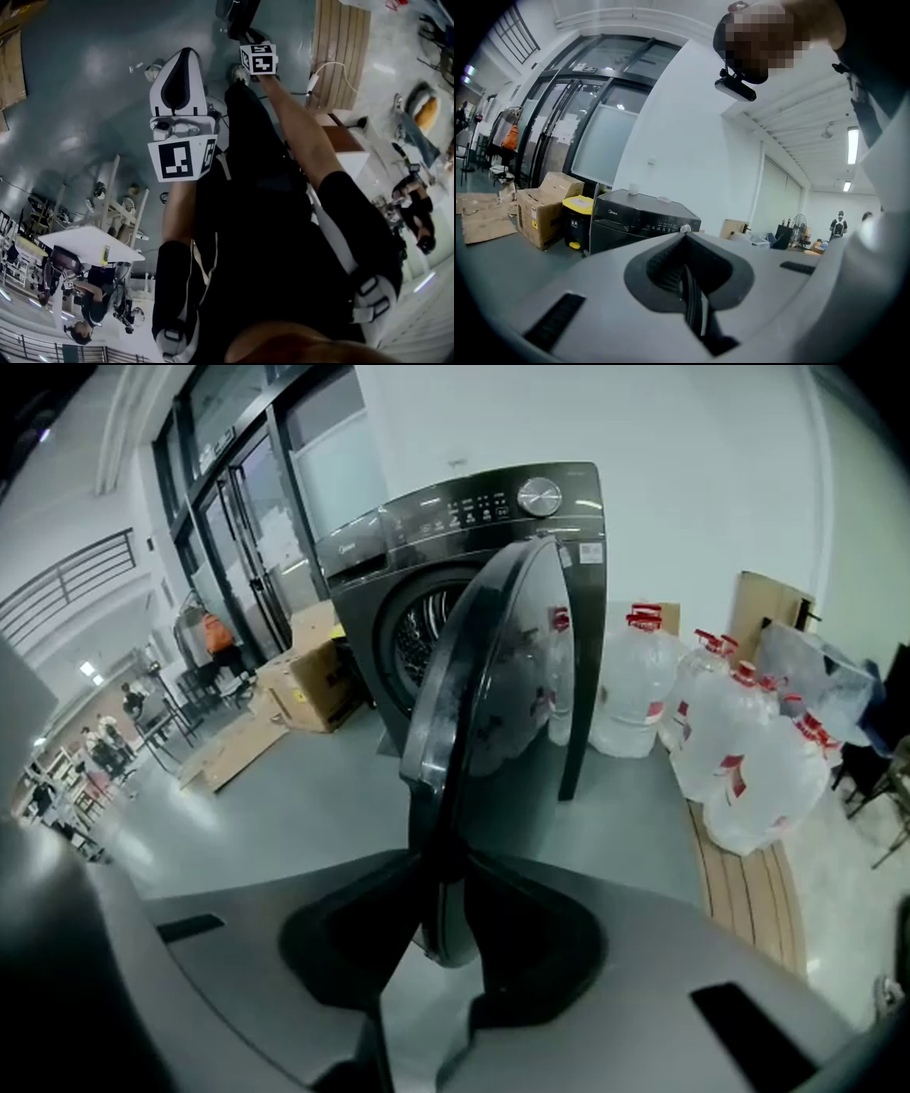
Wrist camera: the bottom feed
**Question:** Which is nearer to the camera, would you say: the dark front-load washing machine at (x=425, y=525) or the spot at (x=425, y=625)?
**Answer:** dark front-load washing machine at (x=425, y=525)

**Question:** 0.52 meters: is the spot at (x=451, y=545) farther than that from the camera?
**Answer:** no

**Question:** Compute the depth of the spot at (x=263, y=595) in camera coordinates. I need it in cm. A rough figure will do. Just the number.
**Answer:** 169

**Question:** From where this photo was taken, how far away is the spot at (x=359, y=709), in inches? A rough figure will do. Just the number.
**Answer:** 57

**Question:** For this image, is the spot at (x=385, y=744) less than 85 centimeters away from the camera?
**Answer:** no

